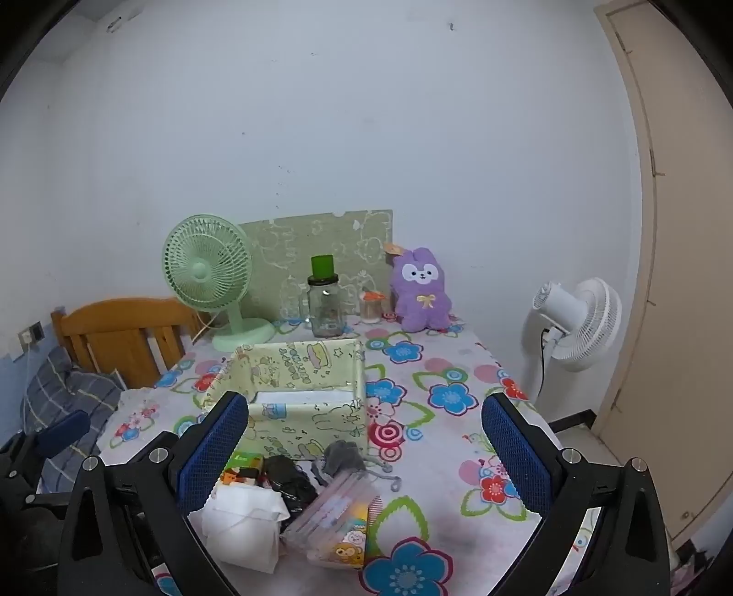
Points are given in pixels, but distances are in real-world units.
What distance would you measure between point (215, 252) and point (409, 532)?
56.1cm

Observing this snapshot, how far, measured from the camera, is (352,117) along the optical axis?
611mm

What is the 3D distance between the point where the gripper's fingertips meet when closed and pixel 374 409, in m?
0.305

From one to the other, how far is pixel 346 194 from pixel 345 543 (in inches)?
28.28

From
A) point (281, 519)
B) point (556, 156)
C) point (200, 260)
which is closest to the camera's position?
point (281, 519)

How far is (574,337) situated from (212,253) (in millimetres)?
922

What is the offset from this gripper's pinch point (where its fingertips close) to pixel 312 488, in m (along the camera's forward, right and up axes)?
(0.130, -0.057, -0.151)

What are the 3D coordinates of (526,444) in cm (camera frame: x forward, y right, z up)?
(6.9, 4.9, -4.0)

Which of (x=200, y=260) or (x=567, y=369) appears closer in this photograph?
(x=200, y=260)

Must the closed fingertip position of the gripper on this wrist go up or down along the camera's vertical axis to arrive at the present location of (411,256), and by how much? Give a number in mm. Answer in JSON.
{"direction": "up", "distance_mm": 186}

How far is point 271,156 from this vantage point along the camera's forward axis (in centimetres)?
63.6

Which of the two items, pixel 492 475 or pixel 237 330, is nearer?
pixel 492 475

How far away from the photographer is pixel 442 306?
656 mm

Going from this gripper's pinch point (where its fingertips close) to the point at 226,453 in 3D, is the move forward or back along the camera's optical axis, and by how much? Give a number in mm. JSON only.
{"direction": "back", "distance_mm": 48}

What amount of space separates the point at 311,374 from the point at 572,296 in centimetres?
71.9

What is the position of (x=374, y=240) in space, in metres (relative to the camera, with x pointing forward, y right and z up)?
(0.735, 0.027, 0.195)

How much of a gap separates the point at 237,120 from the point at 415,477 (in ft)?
2.903

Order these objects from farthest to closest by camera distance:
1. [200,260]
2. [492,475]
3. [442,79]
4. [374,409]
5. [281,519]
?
[442,79]
[200,260]
[374,409]
[492,475]
[281,519]

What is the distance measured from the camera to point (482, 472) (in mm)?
279

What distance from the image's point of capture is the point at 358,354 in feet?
1.257

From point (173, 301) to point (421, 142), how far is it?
33.32 inches

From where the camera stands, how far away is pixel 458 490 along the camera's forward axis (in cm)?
26.2

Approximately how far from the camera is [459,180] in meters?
0.684

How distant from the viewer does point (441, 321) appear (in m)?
0.655

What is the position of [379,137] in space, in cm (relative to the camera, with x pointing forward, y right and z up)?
(63.5, 4.0, 46.3)

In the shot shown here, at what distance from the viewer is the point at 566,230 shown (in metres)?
0.737

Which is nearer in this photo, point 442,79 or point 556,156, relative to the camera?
point 442,79
